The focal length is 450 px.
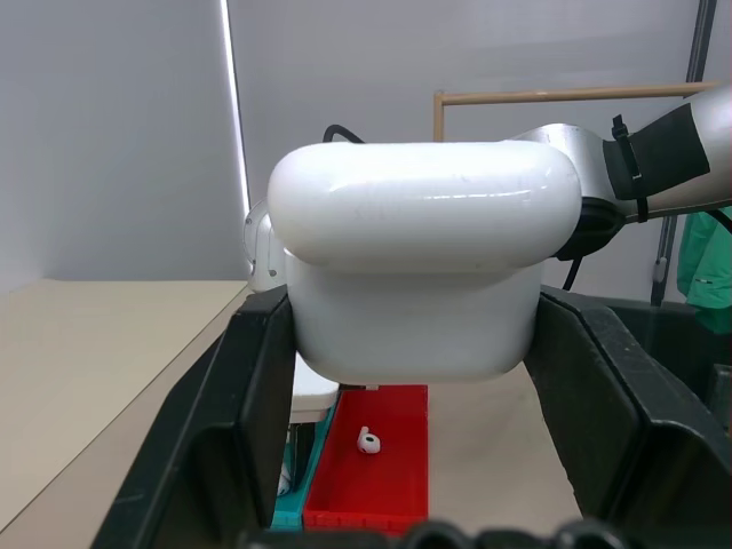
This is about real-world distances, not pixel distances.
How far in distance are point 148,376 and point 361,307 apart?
17.00 inches

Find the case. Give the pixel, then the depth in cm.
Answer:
(423, 276), 8.4 cm

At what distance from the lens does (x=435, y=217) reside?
7.1cm

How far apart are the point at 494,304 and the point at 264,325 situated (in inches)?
1.68

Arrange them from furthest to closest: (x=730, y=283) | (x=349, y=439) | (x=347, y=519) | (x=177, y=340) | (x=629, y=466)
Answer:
(x=730, y=283)
(x=177, y=340)
(x=349, y=439)
(x=347, y=519)
(x=629, y=466)

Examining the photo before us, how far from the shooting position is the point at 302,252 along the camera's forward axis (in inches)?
3.01

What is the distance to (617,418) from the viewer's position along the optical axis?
62mm

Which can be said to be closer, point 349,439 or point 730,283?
point 349,439

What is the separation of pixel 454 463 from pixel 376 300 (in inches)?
10.31

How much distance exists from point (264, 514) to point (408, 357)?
38 millimetres

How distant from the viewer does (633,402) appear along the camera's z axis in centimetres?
6.1

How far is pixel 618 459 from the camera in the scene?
0.06 meters

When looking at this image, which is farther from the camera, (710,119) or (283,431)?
(710,119)

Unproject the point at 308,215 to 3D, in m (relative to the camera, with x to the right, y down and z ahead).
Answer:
(-0.009, -0.010, 0.072)

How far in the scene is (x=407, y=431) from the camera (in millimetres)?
343

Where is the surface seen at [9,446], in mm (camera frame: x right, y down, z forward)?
(-281, 135, 350)

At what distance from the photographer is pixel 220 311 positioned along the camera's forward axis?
0.60m

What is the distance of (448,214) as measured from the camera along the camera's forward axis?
71mm
